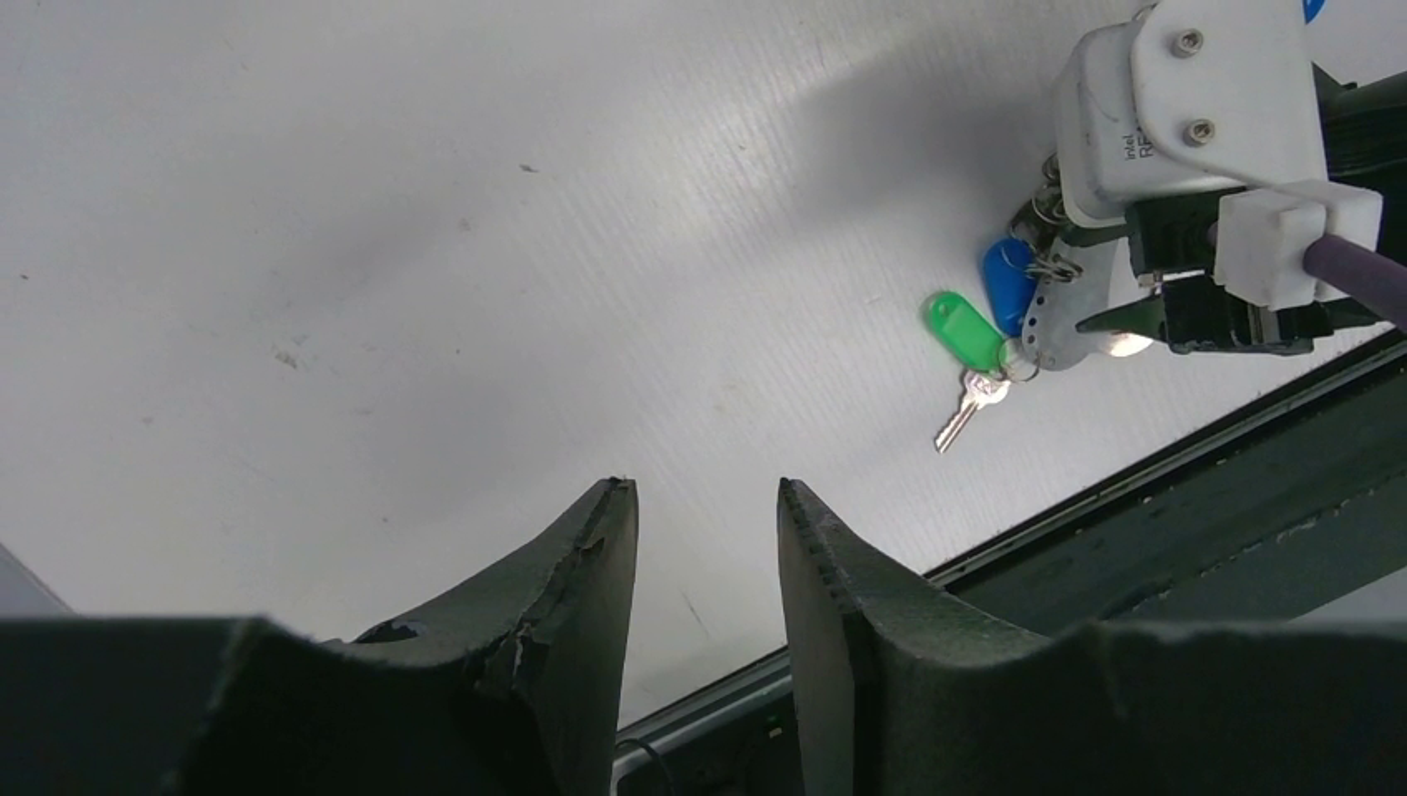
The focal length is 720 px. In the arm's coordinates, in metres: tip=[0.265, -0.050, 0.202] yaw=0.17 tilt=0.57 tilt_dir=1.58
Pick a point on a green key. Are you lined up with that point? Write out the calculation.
Green key: at (959, 327)
Spot straight below the gripper: (668, 318)
Offset right in the picture ~ 0.135 m
Offset up in the picture ~ -0.006 m
Picture right, in the arm's axes = (cos(yaw), sin(yaw)) = (cos(0.17), sin(0.17)) = (0.986, 0.169)
Picture up, in the arm's axes = (-sin(yaw), cos(yaw)) = (-0.169, 0.986)
Move = offset right * picture right + offset up * picture up = 0.135 * (0.986, 0.169) + (-0.006) * (-0.169, 0.986) = (0.134, 0.017) m
Target = tip + move = (0.265, -0.050) + (0.134, 0.017) = (0.399, -0.033) m
Length of the move = sqrt(0.134**2 + 0.017**2) = 0.135 m
Lined up (within 0.02 m)? 0.135 >= 0.02, so no
